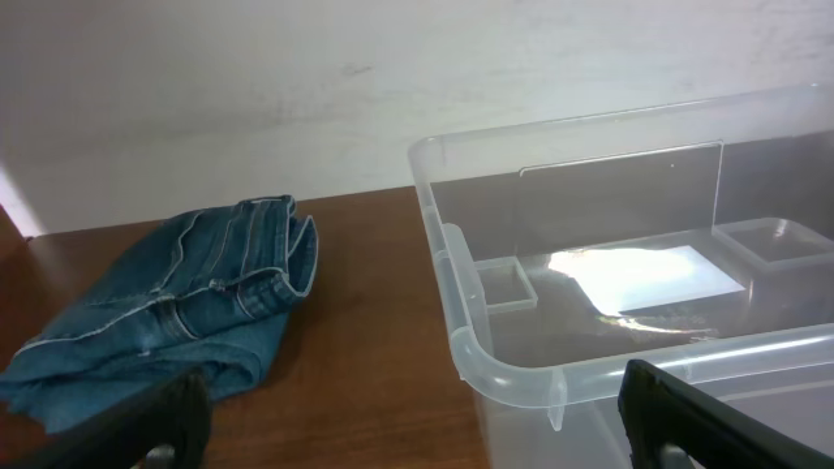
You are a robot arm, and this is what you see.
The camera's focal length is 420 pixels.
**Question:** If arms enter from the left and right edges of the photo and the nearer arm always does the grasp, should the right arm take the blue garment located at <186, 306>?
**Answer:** No.

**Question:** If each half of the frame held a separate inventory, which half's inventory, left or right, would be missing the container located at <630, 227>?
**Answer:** Left.

